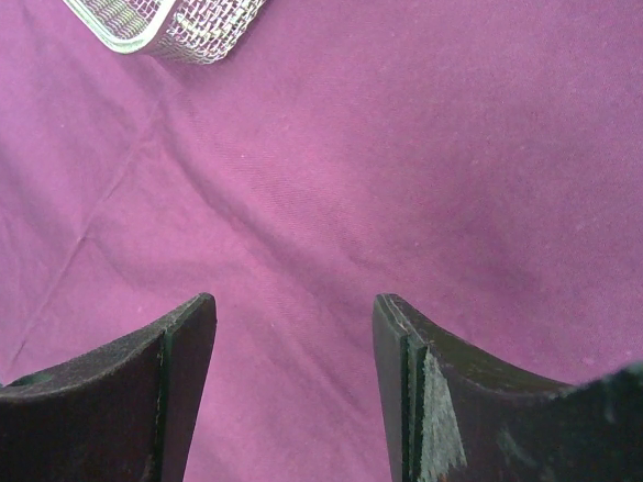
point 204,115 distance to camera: 277 millimeters
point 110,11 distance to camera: 257 millimeters
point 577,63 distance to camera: 197 millimeters
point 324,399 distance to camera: 257 millimeters
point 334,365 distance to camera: 253 millimeters
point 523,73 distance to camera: 205 millimeters
